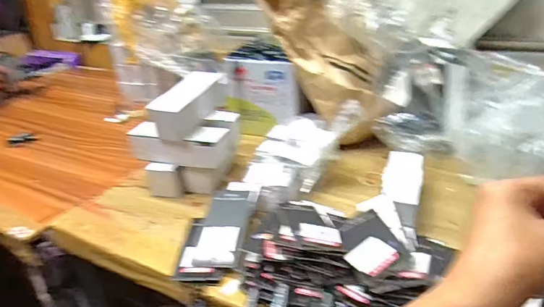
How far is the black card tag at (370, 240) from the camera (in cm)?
38.9
